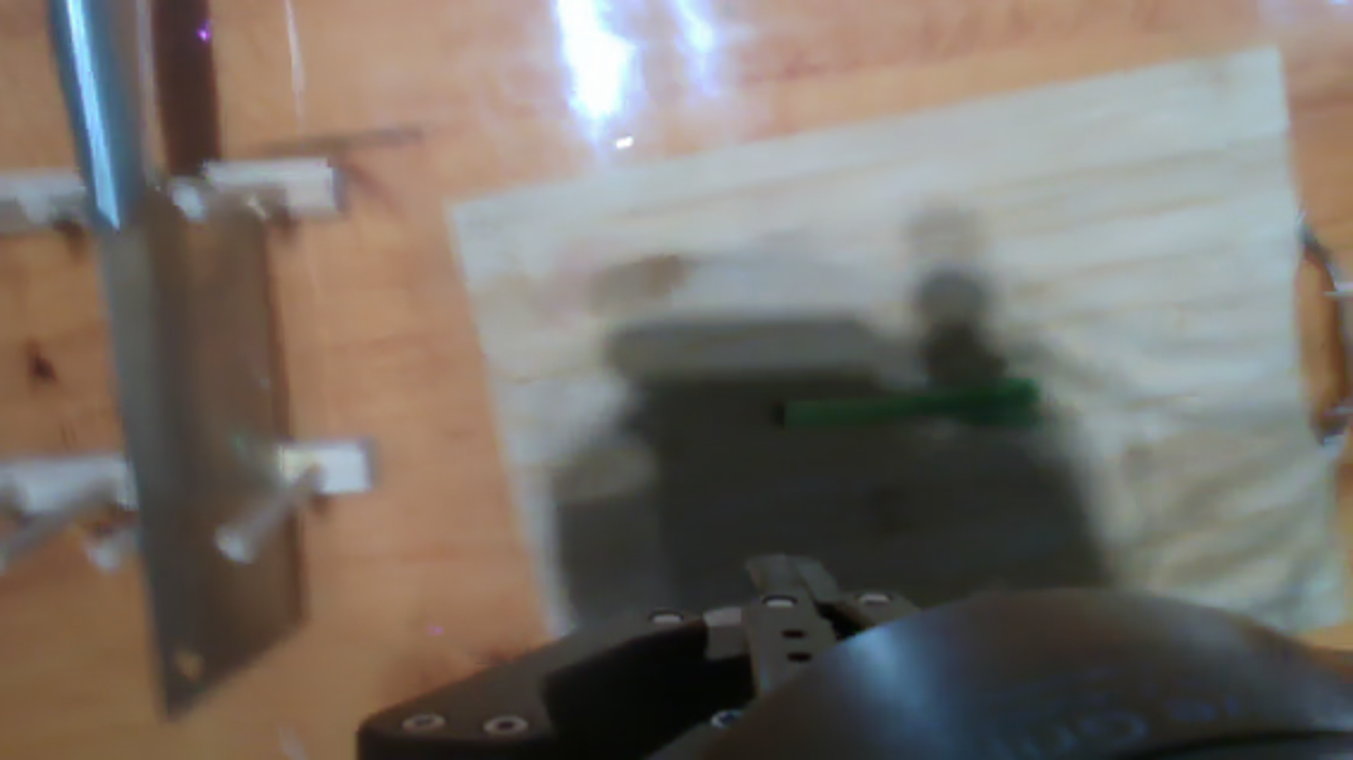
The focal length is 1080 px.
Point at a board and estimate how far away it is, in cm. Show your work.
Location: (1036, 233)
Edges: (506, 457), (1293, 338)
Size in the image = sqrt((1293 - 506)**2 + (457 - 338)**2) = 796 px
Real size ~ 32.2 cm
Depth = focal length * real size / size in the image = 1080 * 32.2 / 796 = 43.7 cm
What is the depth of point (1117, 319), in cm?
43.6
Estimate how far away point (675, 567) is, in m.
0.456
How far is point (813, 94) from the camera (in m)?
0.442
